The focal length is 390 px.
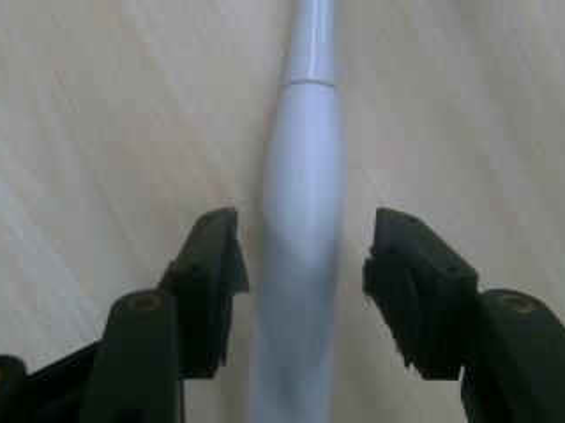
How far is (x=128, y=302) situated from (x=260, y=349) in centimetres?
6.0

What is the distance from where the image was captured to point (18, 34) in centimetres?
11.9

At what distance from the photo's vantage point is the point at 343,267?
5.27 inches

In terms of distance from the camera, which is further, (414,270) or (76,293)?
(76,293)

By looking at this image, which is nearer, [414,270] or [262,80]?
[414,270]

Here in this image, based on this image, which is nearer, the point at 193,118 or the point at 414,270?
the point at 414,270

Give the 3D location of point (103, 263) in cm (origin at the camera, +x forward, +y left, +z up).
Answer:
(12.5, 5.9, -1.7)

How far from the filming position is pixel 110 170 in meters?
0.124

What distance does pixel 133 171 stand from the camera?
0.124m

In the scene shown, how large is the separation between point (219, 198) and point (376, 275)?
0.059m

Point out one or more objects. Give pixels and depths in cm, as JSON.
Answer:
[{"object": "handle", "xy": [311, 115], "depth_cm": 11.3}]

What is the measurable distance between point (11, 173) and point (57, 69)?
37 millimetres

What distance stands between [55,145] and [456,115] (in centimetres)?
13.6

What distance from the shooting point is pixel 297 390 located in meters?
0.112

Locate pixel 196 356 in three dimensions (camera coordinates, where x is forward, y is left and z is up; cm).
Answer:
(7.1, 1.6, -2.7)

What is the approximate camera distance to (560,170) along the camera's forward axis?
0.141 m

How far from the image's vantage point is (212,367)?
0.234ft

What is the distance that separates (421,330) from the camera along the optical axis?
0.241ft
